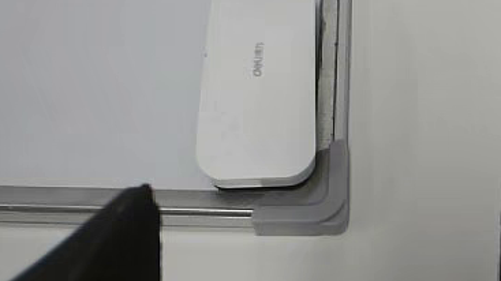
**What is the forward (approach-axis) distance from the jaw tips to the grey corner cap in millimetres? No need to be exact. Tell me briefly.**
Roughly 186 millimetres ahead of the tips.

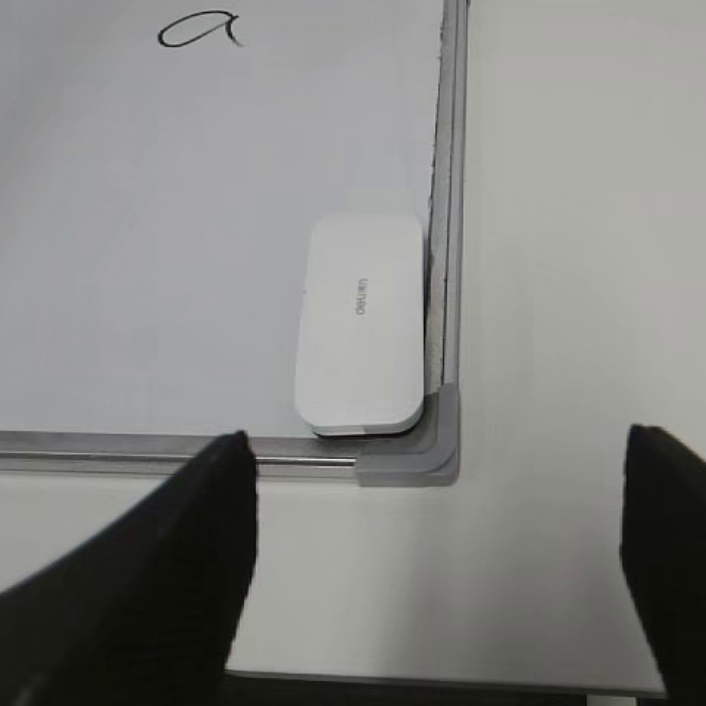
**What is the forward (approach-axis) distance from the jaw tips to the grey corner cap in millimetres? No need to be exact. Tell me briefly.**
Roughly 185 millimetres ahead of the tips.

